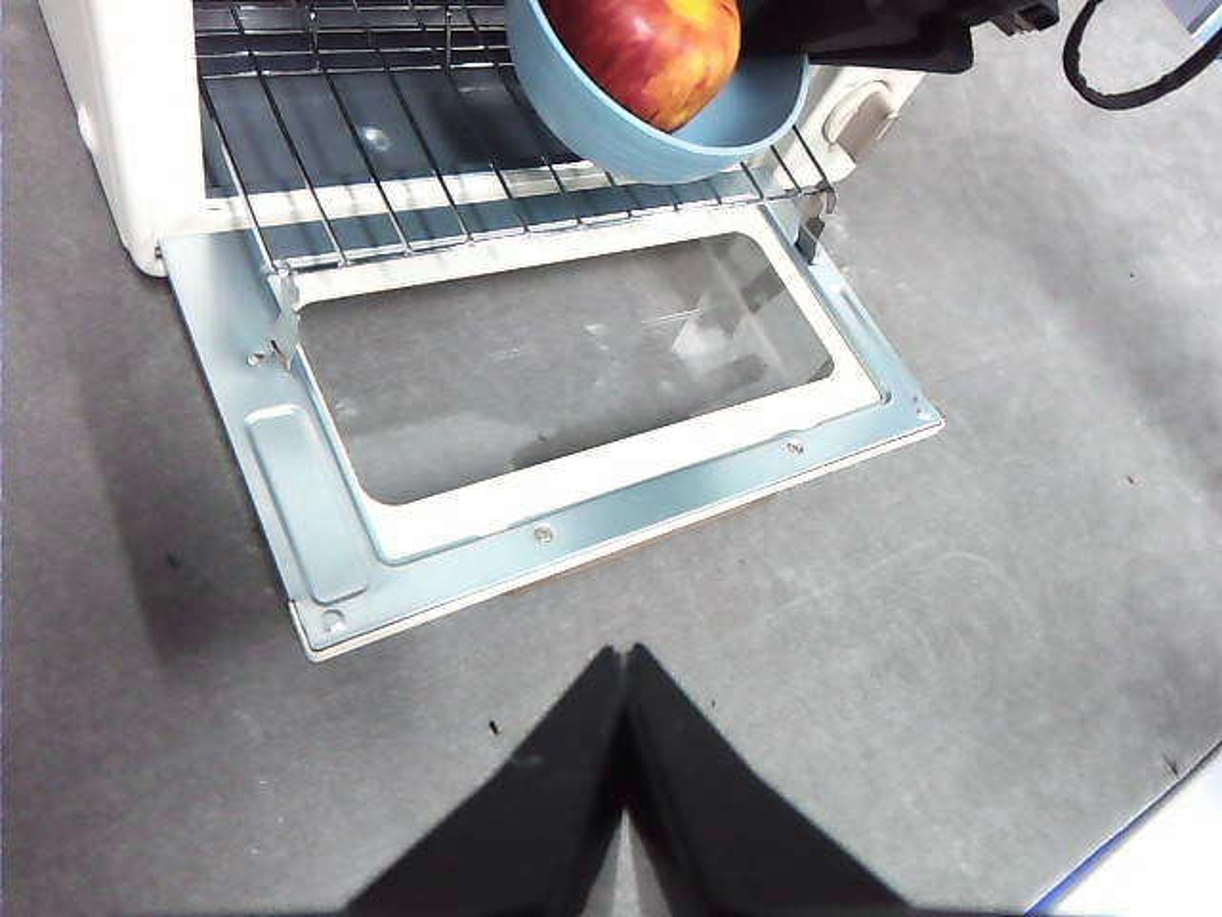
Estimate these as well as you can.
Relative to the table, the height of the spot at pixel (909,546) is 0.0 centimetres.
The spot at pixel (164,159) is 8.4 centimetres above the table.
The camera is 31.4 centimetres above the table.
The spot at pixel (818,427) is 4.7 centimetres above the table.
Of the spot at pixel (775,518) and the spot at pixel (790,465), the spot at pixel (790,465) is higher.
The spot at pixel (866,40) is 14.8 centimetres above the table.
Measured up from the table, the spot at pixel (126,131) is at 9.8 centimetres.
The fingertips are 20.0 centimetres off the table.
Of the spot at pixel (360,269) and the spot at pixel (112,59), the spot at pixel (360,269) is lower.
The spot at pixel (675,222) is 4.2 centimetres above the table.
